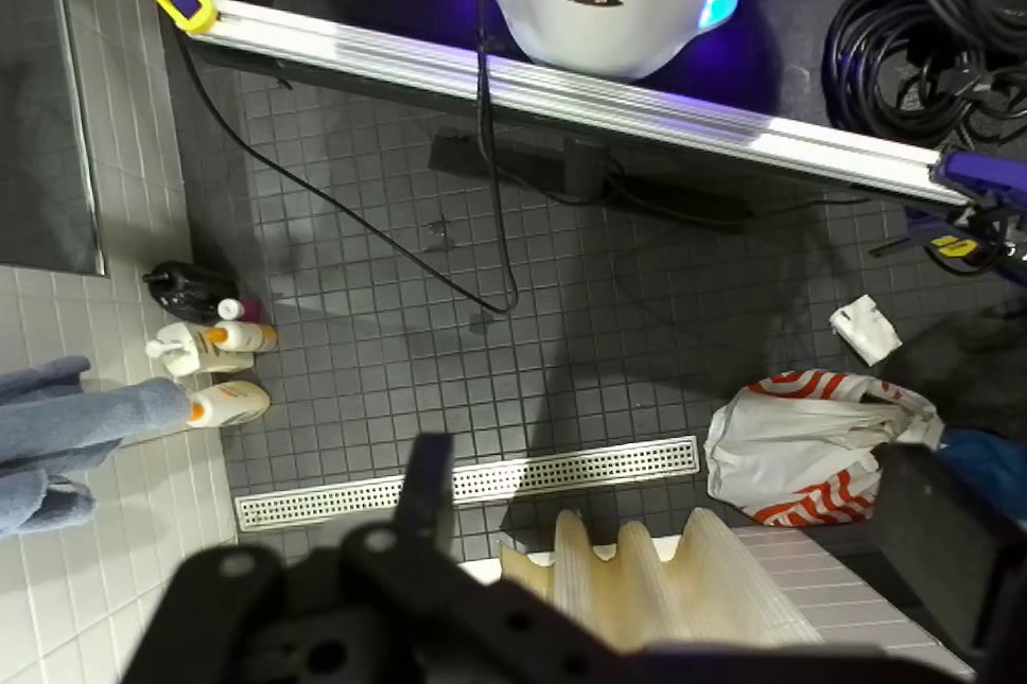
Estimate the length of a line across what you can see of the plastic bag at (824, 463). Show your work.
True span ~ 28.8 cm
Endpoints: (824, 371), (824, 523)
Span in the image = 523 - 371 = 152 px
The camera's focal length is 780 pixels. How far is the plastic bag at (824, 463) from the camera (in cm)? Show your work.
Distance = focal length * true span / span in the image = 780 * 28.8 / 152 = 147.8 cm
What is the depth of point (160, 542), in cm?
134.7
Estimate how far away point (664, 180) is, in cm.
154.8
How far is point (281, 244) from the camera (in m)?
1.62
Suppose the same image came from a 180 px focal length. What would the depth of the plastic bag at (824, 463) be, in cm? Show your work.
Distance = focal length * true span / span in the image = 180 * 28.8 / 152 = 34.1 cm
